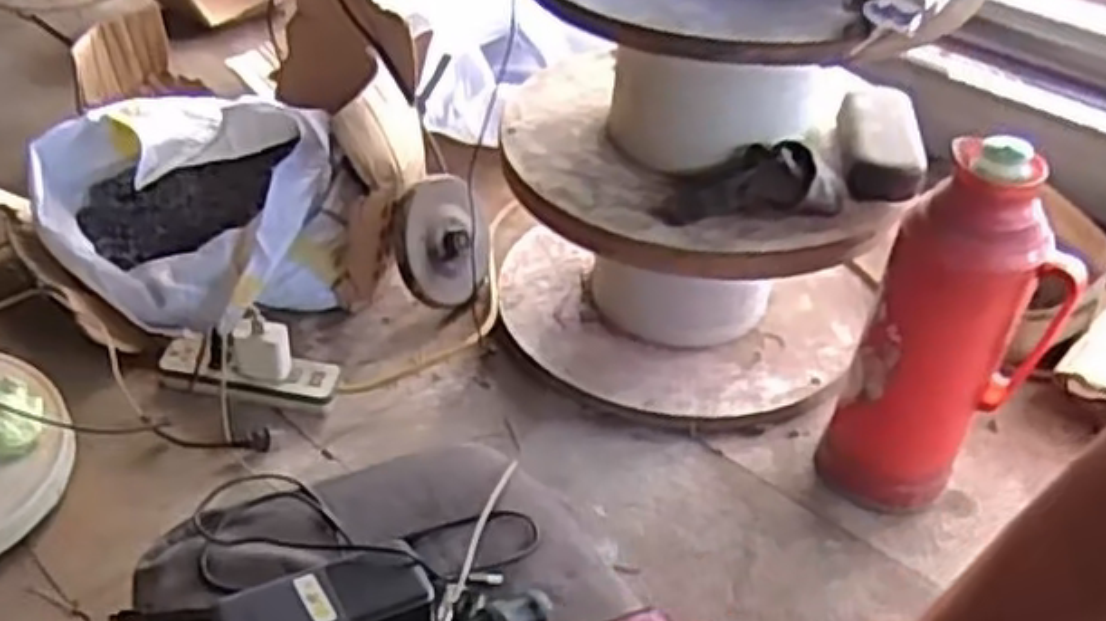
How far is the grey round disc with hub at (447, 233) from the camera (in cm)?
131.8
